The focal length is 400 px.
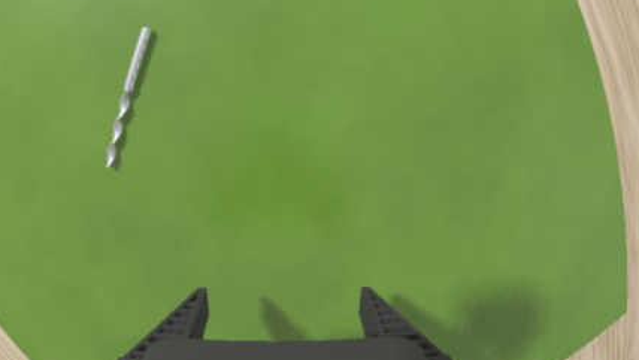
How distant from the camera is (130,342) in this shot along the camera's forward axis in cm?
19.0

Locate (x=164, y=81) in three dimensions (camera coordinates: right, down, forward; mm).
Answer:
(-64, -41, 154)

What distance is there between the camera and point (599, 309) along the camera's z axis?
0.755 feet

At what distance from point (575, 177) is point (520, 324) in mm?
97

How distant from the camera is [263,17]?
151 mm

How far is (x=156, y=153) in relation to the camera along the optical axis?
0.162 metres

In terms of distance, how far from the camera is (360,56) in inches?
6.33

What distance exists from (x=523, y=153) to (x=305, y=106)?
11.2cm

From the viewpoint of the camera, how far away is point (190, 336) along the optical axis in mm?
117

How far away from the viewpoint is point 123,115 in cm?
15.2

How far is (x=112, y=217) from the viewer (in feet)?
0.550

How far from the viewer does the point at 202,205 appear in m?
0.171

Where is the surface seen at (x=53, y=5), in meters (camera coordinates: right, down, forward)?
(-0.116, -0.078, 0.135)

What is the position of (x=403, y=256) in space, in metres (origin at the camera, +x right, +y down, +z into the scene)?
(0.042, 0.037, 0.192)
